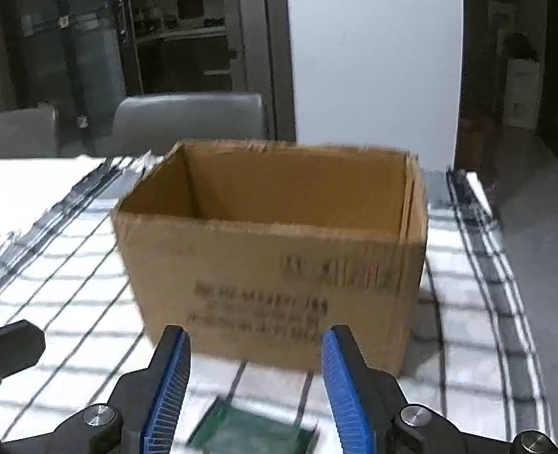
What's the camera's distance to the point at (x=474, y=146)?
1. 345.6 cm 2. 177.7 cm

2

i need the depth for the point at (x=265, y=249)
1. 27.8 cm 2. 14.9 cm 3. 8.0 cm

1

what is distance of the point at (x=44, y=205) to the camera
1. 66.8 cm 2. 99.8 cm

1

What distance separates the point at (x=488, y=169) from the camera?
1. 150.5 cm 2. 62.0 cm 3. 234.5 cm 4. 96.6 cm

3

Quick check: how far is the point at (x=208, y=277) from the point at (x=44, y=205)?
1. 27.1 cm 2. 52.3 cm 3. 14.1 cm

2

